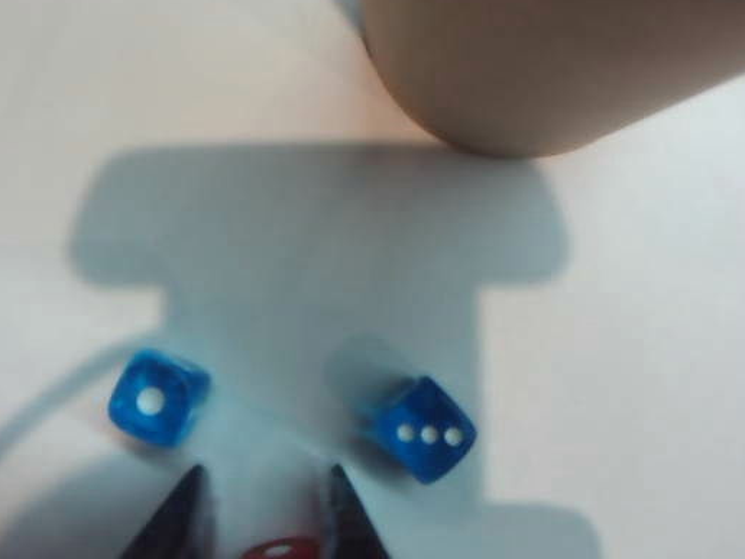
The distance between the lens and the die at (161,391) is 99 millimeters.
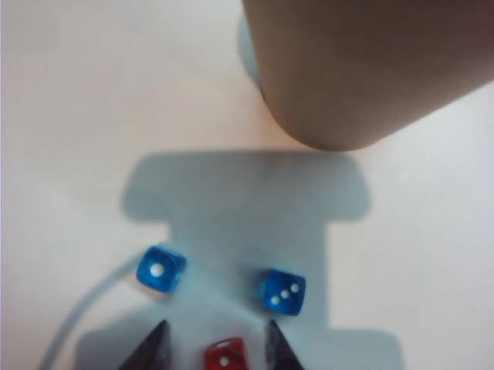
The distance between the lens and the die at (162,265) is 107 millimeters.
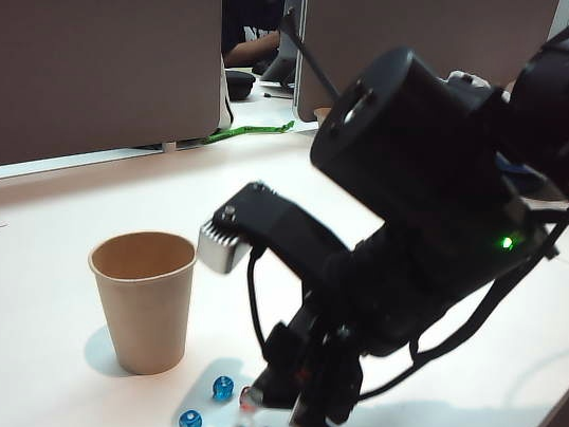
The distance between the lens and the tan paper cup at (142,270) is 390 millimeters.
